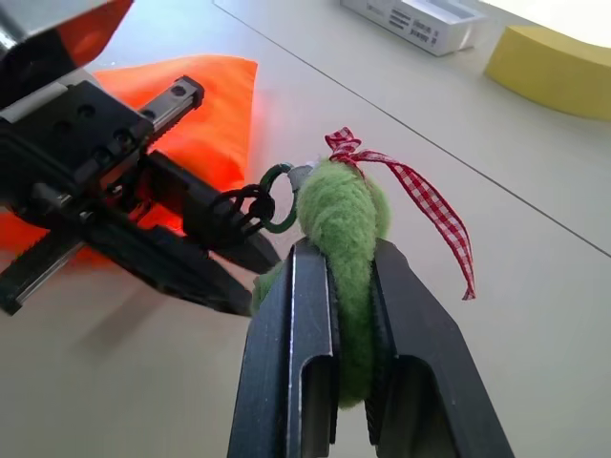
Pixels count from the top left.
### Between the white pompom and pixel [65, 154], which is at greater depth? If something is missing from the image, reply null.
null

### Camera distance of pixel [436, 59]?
418 mm

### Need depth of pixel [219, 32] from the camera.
390 mm

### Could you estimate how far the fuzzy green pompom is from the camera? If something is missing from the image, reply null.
75 mm

